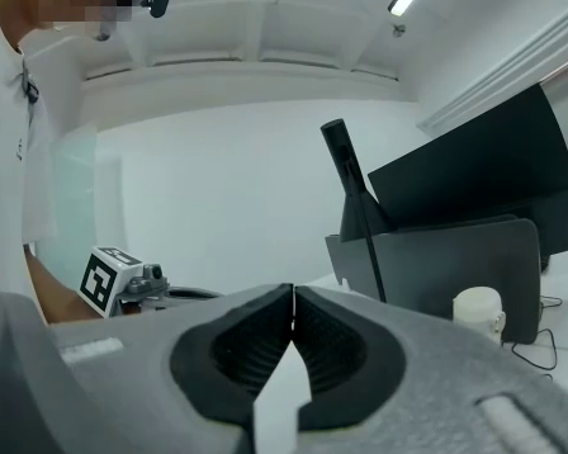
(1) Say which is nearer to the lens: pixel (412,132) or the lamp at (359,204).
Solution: the lamp at (359,204)
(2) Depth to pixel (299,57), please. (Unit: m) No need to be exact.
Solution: 2.15 m
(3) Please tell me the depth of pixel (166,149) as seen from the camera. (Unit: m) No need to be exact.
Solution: 1.62 m
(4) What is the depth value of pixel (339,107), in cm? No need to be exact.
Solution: 207 cm
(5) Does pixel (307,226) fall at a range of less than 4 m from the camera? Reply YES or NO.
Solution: YES
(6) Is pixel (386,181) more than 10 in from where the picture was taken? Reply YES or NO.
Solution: YES
